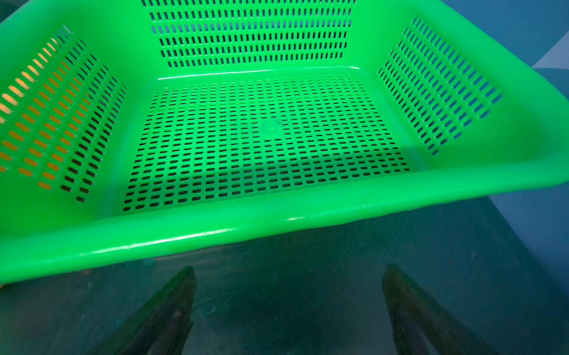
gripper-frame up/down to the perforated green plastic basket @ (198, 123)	Up: 26 millimeters
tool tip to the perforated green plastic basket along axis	167 millimeters
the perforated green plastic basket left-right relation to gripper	Left
